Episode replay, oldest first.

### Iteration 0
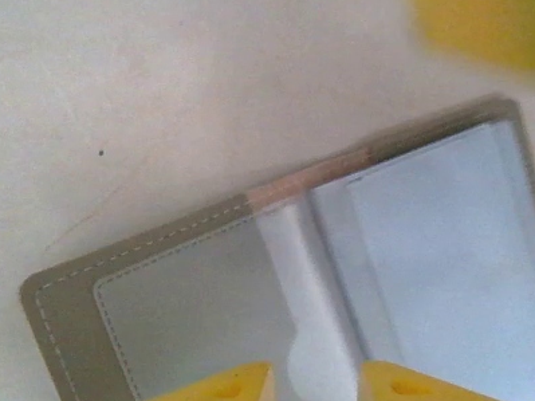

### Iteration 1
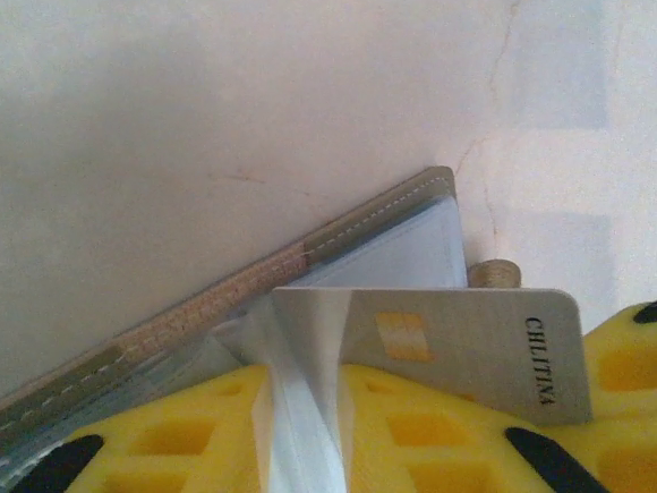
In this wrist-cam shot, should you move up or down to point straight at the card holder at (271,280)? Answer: Up
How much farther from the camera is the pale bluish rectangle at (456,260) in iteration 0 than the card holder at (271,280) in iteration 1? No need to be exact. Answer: 8 cm
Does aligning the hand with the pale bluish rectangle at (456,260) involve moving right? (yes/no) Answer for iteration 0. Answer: Yes
